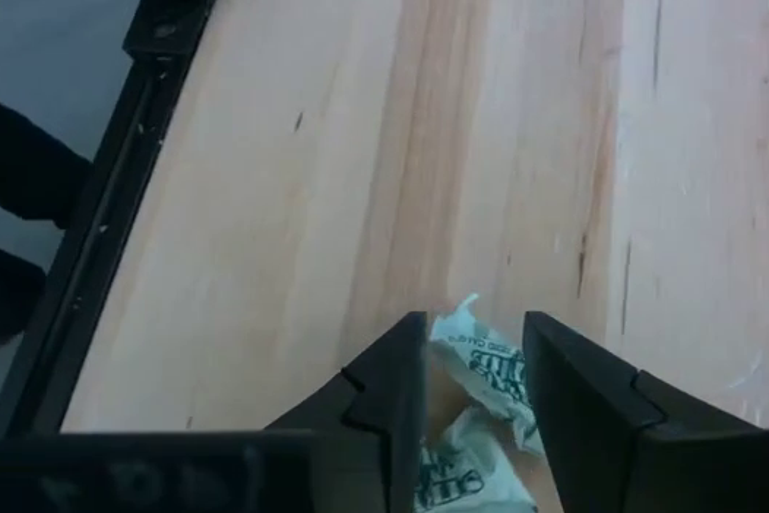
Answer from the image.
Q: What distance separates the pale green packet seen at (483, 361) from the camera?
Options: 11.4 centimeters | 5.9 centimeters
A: 11.4 centimeters
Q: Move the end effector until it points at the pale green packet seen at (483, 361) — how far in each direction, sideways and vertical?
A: 0.0 centimeters left; 0.8 centimeters down
